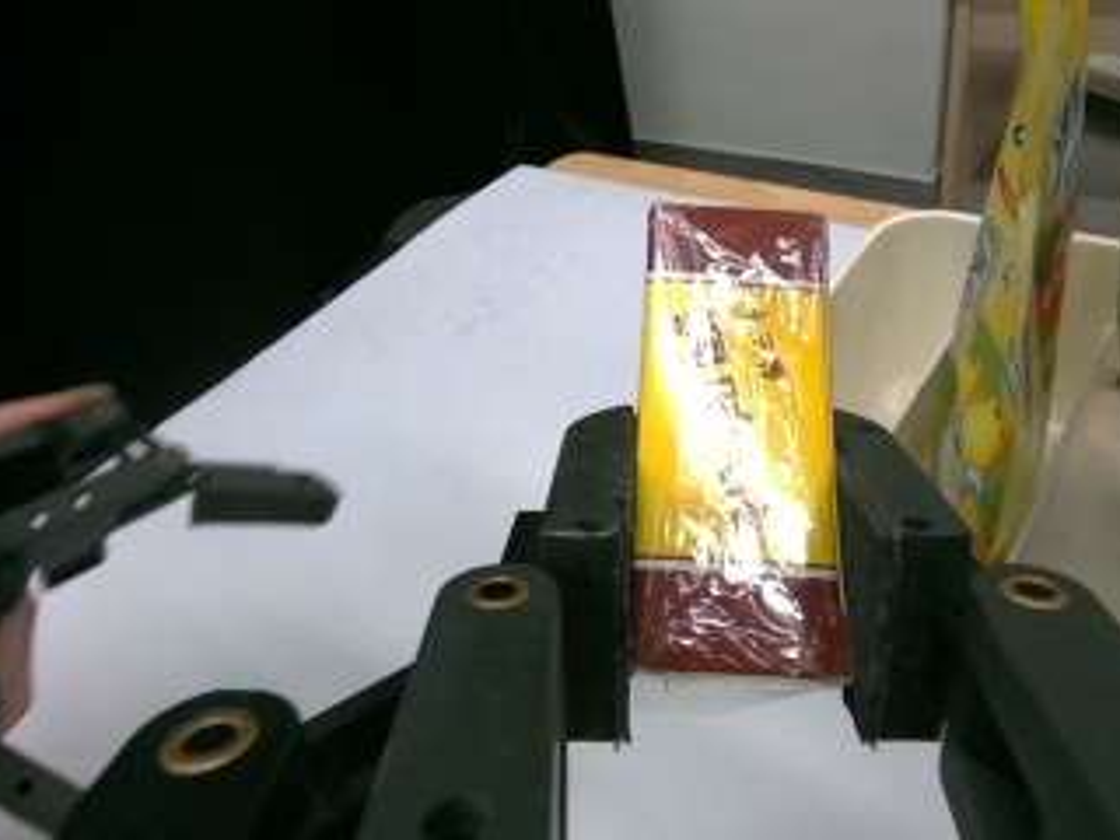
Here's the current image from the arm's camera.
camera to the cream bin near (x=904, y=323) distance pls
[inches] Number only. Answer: 13.1
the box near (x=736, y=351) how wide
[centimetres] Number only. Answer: 2.4
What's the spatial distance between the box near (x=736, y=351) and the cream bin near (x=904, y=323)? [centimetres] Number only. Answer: 25.3
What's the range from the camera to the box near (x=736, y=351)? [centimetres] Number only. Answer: 10.2
